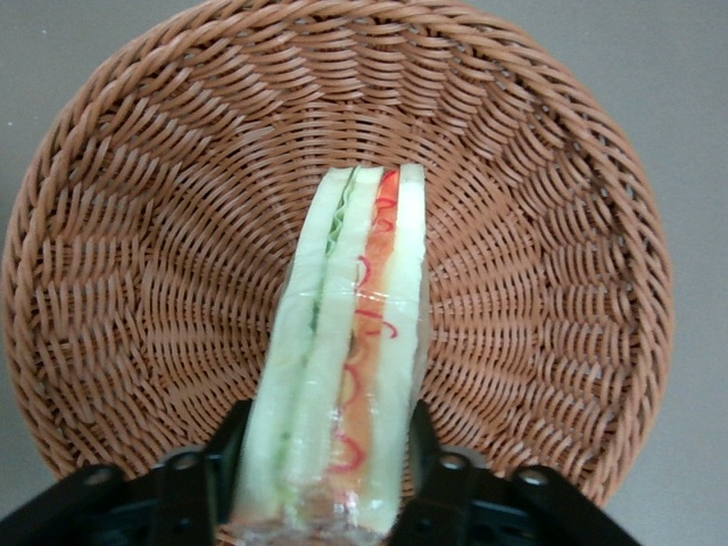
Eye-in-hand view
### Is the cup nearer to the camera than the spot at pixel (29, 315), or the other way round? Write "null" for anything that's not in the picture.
null

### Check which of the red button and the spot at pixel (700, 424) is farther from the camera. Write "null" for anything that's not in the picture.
null

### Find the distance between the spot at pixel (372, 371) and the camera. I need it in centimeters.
14.1 centimeters

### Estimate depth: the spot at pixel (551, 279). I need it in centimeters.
22.8 centimeters

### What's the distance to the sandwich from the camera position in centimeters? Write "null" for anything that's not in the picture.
14.1 centimeters

